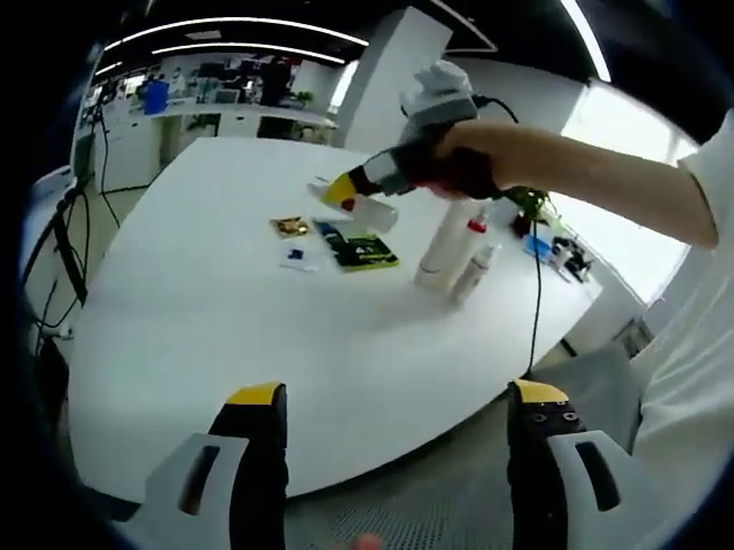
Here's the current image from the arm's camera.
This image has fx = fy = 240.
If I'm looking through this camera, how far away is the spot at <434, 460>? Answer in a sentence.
Looking through the camera, the spot at <434, 460> is about 19.0 cm away.
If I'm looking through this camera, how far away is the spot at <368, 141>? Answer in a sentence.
Looking through the camera, the spot at <368, 141> is about 254.1 cm away.
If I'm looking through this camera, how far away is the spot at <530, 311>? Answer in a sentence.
Looking through the camera, the spot at <530, 311> is about 49.9 cm away.
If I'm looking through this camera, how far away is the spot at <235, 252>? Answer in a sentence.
Looking through the camera, the spot at <235, 252> is about 29.7 cm away.
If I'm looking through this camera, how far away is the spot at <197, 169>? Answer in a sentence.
Looking through the camera, the spot at <197, 169> is about 44.2 cm away.
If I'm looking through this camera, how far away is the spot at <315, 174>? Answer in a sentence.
Looking through the camera, the spot at <315, 174> is about 64.1 cm away.
